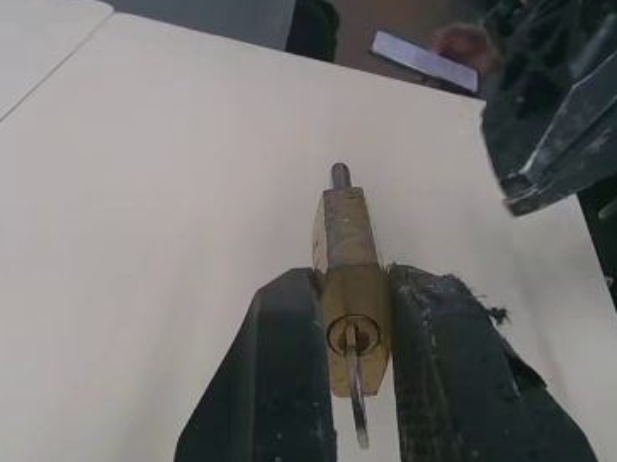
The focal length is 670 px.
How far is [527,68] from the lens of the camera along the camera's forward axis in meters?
0.13

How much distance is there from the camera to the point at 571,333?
36.0 cm

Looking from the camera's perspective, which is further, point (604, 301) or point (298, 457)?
point (604, 301)

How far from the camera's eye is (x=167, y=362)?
0.29 meters

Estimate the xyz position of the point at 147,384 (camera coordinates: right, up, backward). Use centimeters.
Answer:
(-6.7, -6.4, -27.7)

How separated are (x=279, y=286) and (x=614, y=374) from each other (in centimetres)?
30.7

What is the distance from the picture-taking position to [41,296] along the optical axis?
11.89 inches

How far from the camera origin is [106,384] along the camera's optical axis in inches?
10.75

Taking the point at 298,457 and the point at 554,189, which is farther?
the point at 554,189

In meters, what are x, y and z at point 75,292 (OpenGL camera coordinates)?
(-0.108, -0.029, -0.308)

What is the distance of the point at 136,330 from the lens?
0.30m

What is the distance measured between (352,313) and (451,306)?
19 millimetres

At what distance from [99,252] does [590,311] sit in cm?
26.9

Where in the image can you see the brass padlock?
(354, 306)

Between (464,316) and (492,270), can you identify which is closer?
(464,316)

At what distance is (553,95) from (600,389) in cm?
25.8

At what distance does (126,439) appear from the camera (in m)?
0.26

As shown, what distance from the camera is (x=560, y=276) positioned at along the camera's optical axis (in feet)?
1.30
